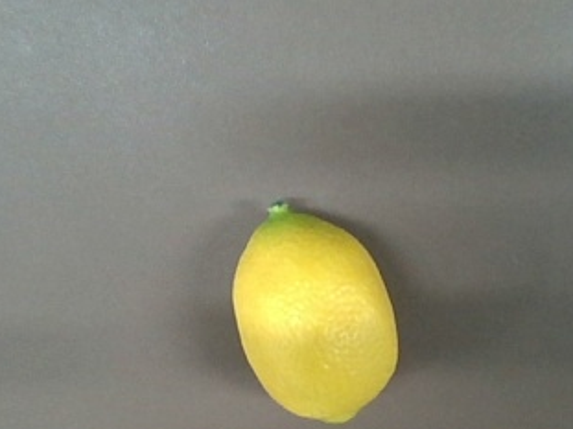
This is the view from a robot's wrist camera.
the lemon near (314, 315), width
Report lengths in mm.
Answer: 73 mm
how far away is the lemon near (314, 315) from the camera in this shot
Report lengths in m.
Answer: 0.272 m
